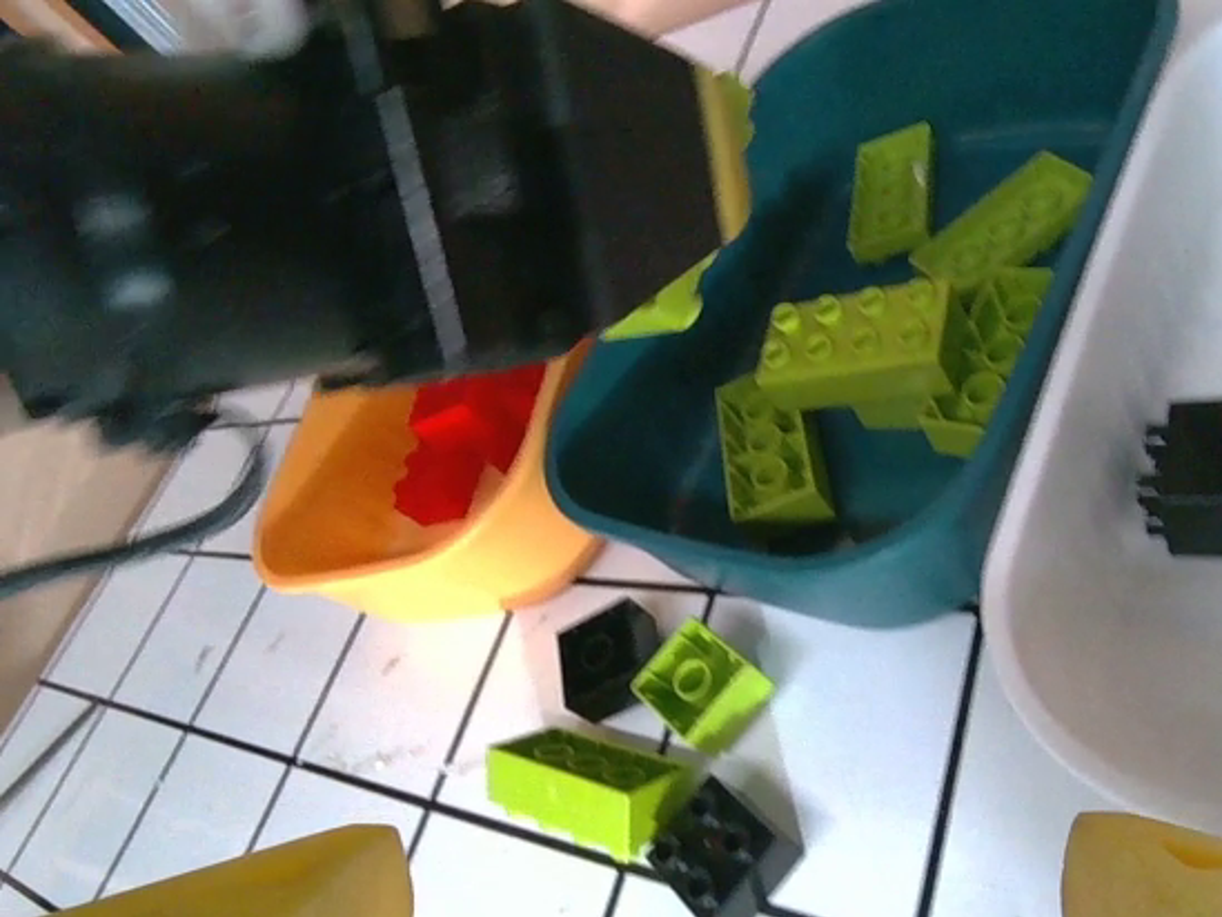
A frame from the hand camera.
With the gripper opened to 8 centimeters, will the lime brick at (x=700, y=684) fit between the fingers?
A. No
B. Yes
B. Yes
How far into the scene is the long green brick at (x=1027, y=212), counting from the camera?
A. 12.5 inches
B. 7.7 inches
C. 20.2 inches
A. 12.5 inches
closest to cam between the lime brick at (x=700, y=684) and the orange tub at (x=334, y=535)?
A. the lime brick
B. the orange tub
A. the lime brick
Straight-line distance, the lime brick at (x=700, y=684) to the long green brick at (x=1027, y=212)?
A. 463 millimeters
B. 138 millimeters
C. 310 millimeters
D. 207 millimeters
D. 207 millimeters
